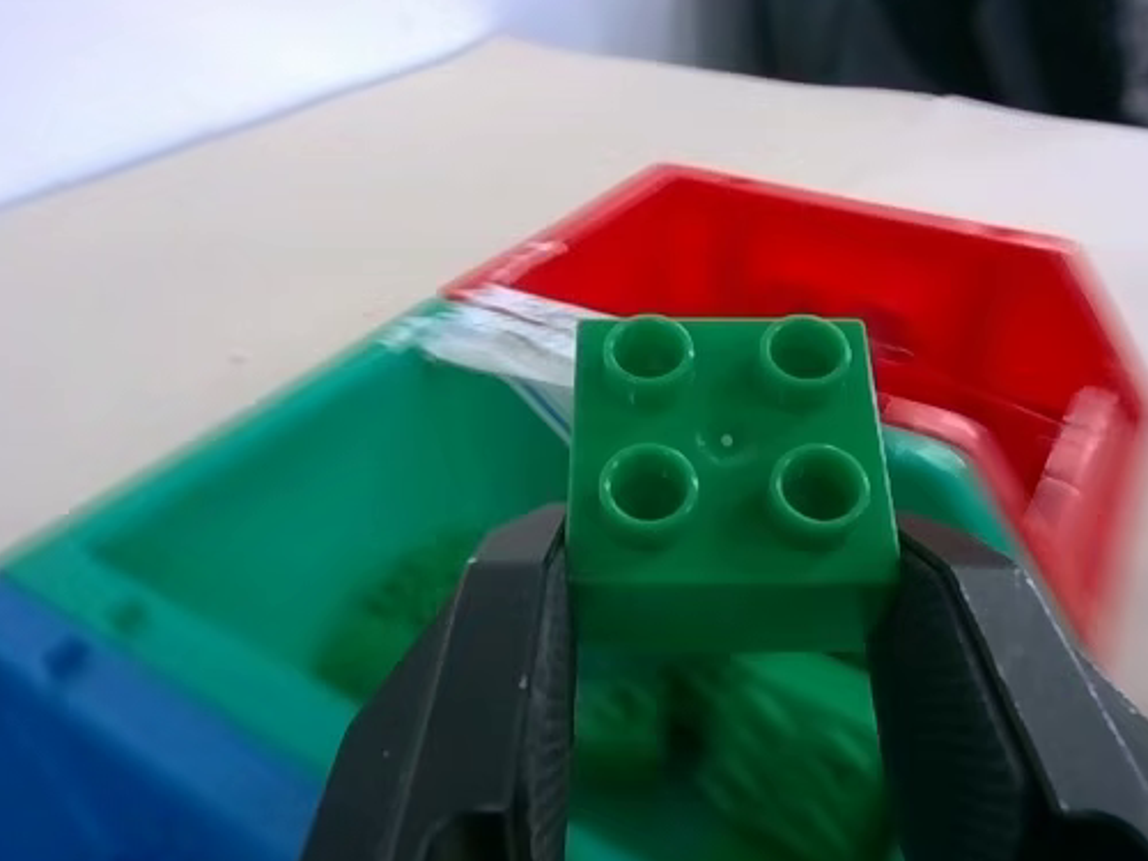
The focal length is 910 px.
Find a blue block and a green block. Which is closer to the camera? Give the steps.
Blue block: pixel (109, 834), depth ≈ 15.4 cm
Green block: pixel (731, 529), depth ≈ 8.9 cm
Depths: 8.9 < 15.4
Closer to the camera: green block
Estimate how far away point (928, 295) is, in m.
0.28
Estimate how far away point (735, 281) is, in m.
0.31
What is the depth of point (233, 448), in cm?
18.2
